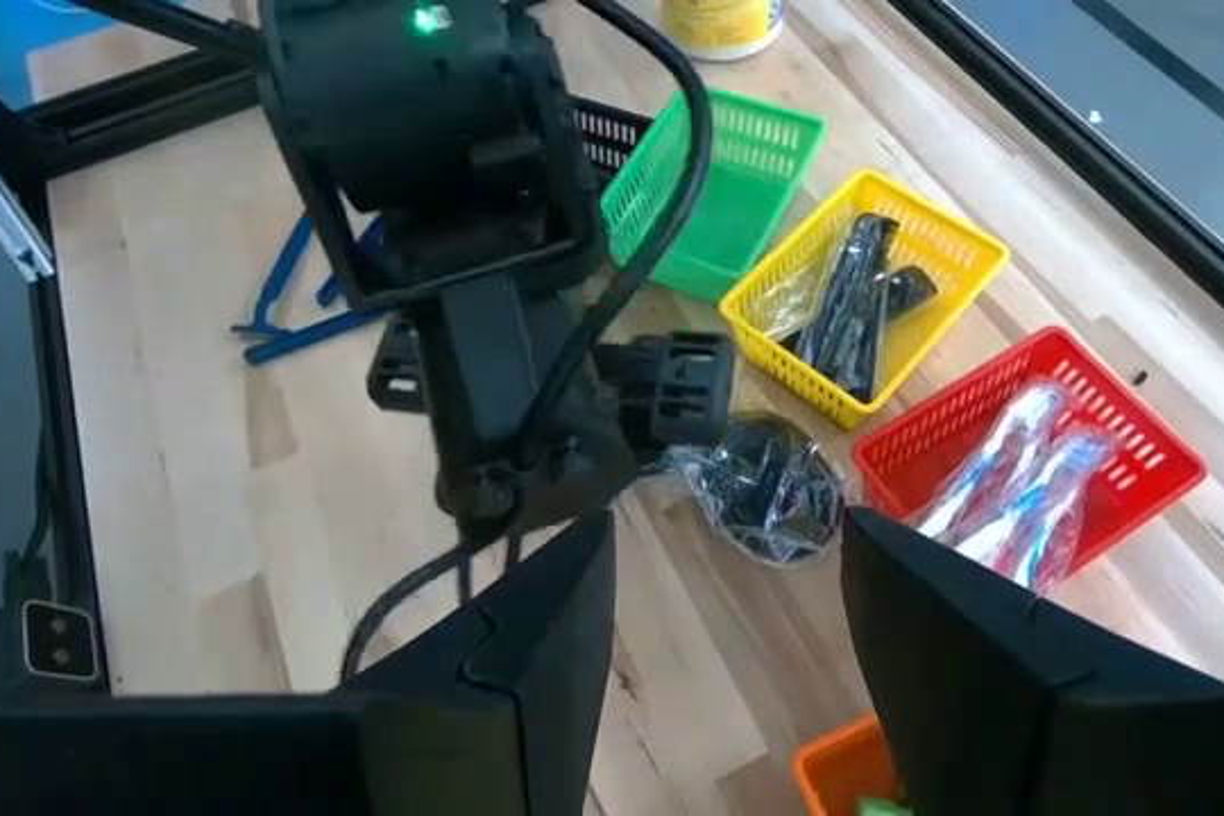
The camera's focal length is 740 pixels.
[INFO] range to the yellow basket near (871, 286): 47.7 cm
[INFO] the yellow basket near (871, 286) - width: 15.3 cm
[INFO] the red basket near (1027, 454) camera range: 39.3 cm
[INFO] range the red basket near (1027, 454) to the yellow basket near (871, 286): 14.7 cm
